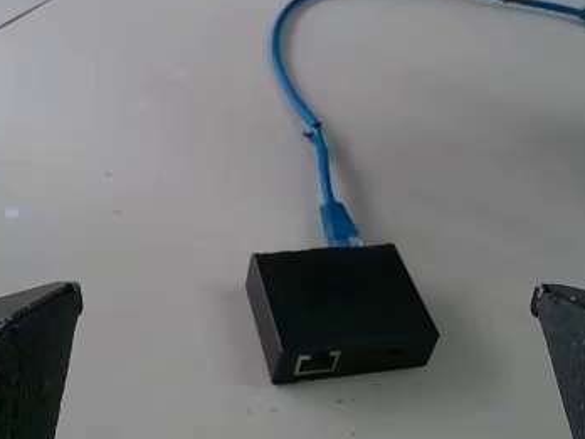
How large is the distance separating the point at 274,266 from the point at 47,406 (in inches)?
5.76

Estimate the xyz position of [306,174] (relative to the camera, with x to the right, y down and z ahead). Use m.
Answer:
(0.006, -0.020, 0.299)

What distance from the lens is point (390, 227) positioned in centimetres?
28.0

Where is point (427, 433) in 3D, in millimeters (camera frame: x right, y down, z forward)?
(42, 67, 207)

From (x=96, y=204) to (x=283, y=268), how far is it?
88 millimetres

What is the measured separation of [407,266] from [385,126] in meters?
0.10

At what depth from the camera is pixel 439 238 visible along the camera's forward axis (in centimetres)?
28.1

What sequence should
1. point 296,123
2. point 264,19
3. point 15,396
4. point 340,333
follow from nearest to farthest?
point 15,396 < point 340,333 < point 296,123 < point 264,19

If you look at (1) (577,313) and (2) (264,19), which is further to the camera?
(2) (264,19)

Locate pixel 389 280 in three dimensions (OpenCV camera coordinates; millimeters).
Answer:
(33, 21, 232)

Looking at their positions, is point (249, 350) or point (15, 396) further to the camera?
point (249, 350)

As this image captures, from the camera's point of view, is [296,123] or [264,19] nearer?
[296,123]

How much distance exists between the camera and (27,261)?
23.6 cm

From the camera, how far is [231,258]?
25.4 centimetres

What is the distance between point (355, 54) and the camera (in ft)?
1.27

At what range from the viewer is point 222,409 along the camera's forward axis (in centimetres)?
20.3

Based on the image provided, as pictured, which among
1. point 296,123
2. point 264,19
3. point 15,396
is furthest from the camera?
point 264,19

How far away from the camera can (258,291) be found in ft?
0.74

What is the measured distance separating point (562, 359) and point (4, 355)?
0.08 meters

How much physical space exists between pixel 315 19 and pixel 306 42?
0.03 m

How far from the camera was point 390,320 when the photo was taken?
8.60 inches

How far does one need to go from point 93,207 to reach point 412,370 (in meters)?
0.14

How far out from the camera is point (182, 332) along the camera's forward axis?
0.22 metres
